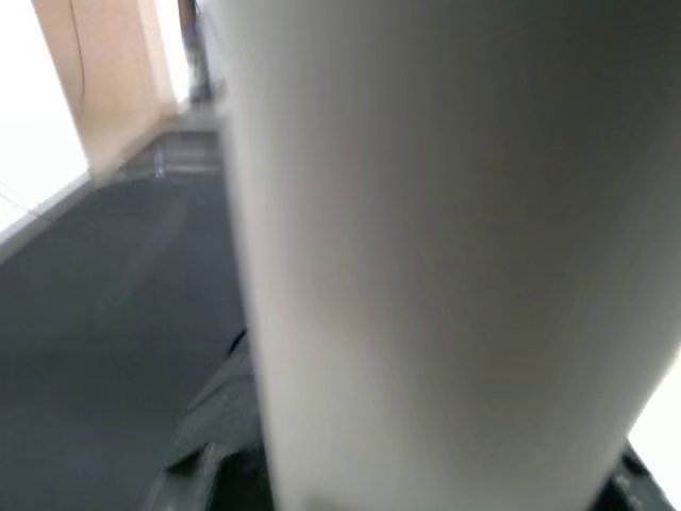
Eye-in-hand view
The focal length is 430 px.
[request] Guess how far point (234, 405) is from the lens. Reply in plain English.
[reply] The distance from the camera to point (234, 405) is 6.8 cm.
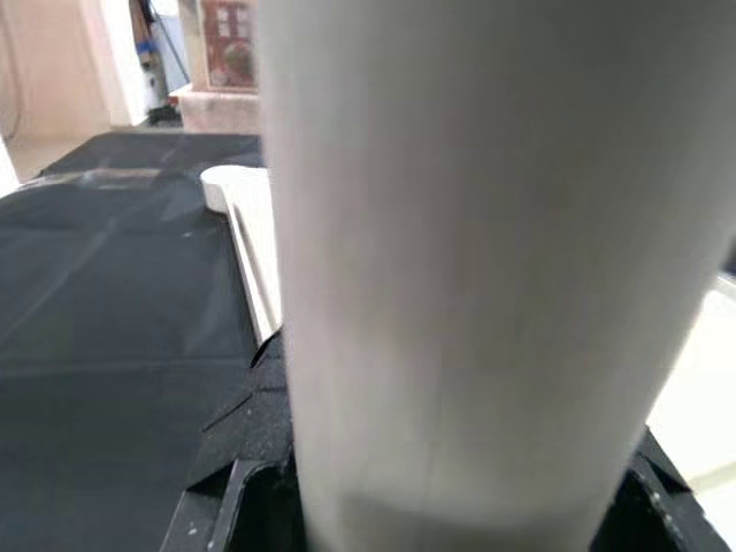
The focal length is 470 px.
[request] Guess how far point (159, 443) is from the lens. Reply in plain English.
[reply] The distance from the camera to point (159, 443) is 21.6 cm.
